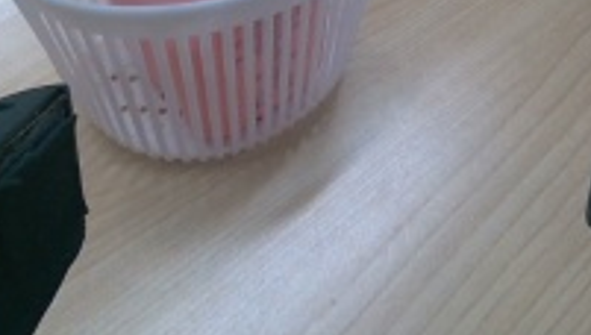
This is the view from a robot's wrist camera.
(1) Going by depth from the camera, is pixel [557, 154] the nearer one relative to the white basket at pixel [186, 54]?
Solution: no
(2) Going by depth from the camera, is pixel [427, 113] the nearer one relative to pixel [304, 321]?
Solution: no
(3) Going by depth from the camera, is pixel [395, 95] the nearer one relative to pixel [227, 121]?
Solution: no
